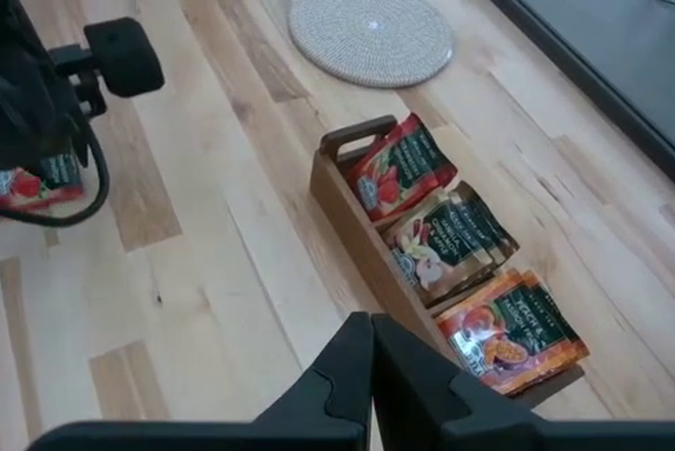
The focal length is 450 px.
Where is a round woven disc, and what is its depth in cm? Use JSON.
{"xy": [375, 42], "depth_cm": 51.4}
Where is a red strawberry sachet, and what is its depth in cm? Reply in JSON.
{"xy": [405, 167], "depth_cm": 34.9}
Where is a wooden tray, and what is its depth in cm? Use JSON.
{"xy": [329, 188], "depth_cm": 36.3}
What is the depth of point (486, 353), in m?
0.298
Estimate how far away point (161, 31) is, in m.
0.486
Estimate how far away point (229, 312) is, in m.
0.336
